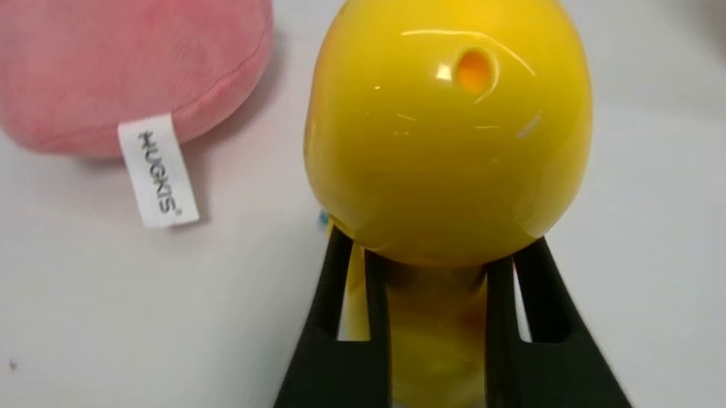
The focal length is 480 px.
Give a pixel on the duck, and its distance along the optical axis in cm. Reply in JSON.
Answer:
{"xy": [447, 105], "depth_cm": 7.1}

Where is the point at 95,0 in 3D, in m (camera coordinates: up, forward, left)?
(0.073, 0.176, 0.095)

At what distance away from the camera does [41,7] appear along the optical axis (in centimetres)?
17.9

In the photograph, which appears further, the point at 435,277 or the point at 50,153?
the point at 50,153

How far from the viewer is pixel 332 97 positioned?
0.255 feet

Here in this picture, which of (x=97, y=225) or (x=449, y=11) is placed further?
(x=97, y=225)

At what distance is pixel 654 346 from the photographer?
0.511 feet

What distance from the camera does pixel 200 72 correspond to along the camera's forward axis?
0.612 ft

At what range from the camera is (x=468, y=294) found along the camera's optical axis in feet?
0.34

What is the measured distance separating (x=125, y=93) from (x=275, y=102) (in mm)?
76

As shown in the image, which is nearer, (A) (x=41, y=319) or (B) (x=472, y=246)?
(B) (x=472, y=246)

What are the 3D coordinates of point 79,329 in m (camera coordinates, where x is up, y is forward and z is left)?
(-0.049, 0.192, 0.111)

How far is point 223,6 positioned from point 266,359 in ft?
0.44

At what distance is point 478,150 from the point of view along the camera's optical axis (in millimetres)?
73

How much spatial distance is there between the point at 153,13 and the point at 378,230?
0.14 m

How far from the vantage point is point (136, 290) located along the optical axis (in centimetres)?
19.7

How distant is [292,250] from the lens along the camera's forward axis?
0.645 ft

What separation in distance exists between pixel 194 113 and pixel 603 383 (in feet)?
0.56
